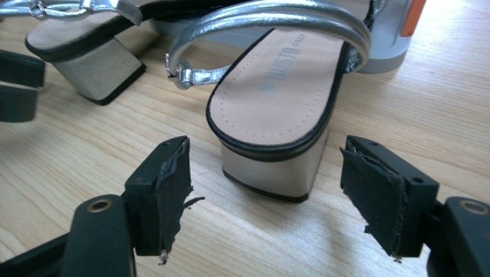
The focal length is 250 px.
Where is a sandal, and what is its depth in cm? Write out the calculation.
Position in the image: (271, 103)
Opposite edges: (178, 37), (332, 105)
Size in pixels = sqrt((332 - 178)**2 + (105 - 37)**2) = 168 px
Physical size ~ 6.9 cm
Distance = focal length * physical size / size in pixels = 250 * 6.9 / 168 = 10.3 cm
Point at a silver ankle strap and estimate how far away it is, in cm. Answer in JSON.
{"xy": [324, 17], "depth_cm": 9.1}
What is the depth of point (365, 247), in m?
0.115
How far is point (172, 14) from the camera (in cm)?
23.4
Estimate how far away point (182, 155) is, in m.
0.086
